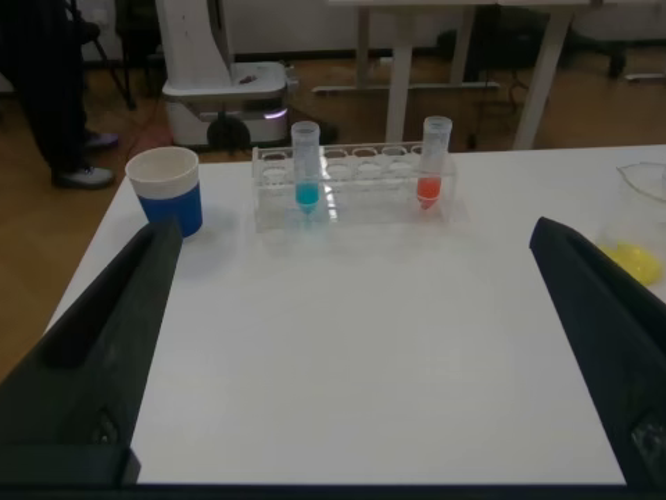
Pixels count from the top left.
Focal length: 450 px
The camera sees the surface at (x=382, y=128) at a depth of 238.0 cm.
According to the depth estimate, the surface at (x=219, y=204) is 57.6 cm from the camera.
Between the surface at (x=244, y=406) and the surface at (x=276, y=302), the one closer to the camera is the surface at (x=244, y=406).
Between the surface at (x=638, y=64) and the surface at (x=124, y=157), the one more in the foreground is the surface at (x=124, y=157).
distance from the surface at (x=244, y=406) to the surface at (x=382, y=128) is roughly 218.5 cm
